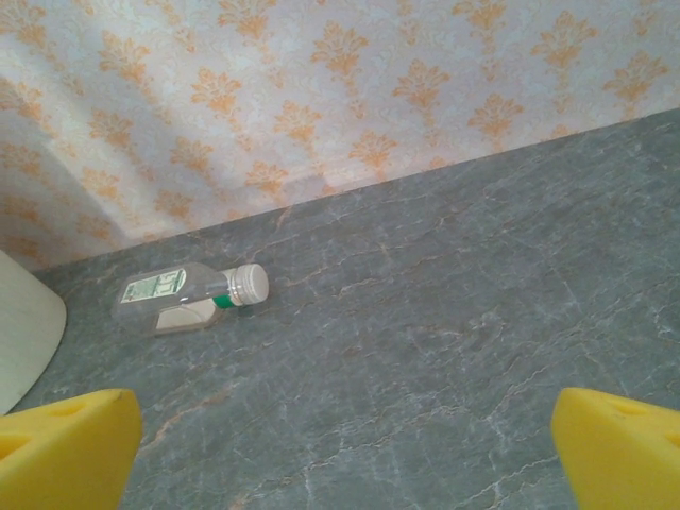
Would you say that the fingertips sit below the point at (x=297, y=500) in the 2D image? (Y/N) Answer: N
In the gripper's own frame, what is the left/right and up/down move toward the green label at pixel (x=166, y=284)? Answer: left: 7.3 in, down: 5.7 in
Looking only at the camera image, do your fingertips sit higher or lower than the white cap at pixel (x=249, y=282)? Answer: lower
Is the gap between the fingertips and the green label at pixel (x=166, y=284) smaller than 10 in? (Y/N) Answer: N
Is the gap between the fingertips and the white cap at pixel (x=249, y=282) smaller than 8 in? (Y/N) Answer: N
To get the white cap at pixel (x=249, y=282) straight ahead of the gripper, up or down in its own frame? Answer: down
